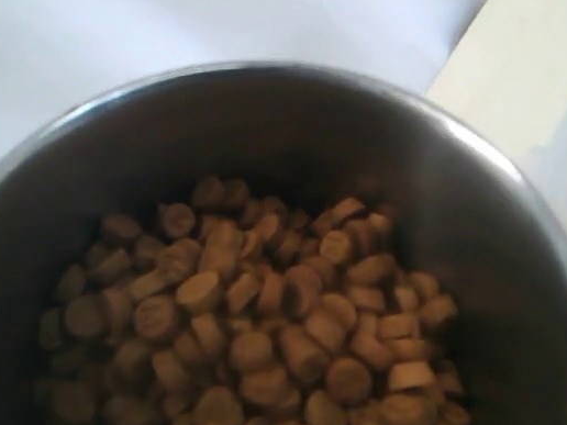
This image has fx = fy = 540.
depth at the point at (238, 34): 36.3 centimeters
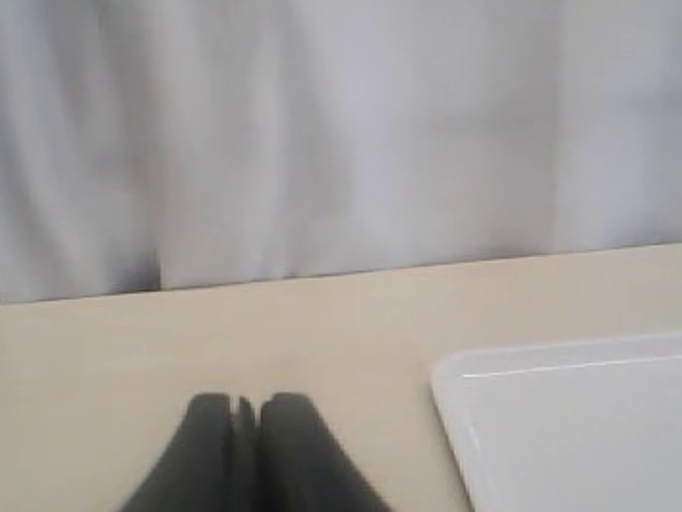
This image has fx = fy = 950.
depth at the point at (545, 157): 73.4 centimeters
